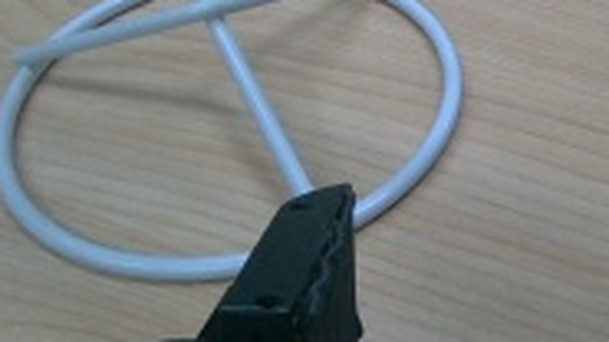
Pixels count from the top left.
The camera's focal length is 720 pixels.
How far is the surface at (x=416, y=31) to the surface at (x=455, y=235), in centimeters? 8.5 centimeters.
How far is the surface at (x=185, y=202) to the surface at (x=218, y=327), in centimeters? 12.7 centimeters.
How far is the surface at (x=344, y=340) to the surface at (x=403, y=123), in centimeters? 12.3 centimeters.
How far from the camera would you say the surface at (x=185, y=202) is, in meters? 0.198 meters.
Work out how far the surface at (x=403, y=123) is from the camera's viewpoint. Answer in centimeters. 20.6 centimeters.
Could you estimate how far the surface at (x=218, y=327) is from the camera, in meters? 0.074 meters.
